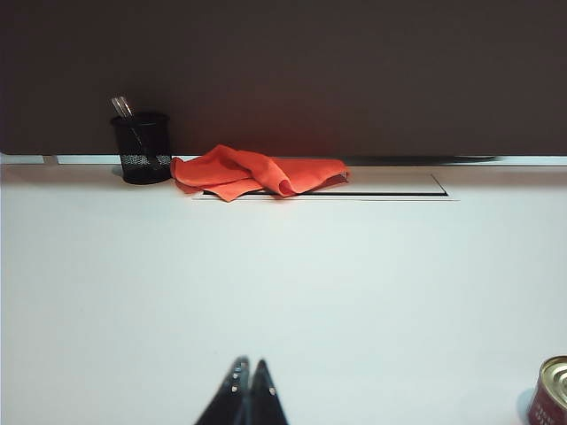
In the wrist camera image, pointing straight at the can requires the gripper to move down.
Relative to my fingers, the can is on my right.
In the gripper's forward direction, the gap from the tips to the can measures 9.7 cm.
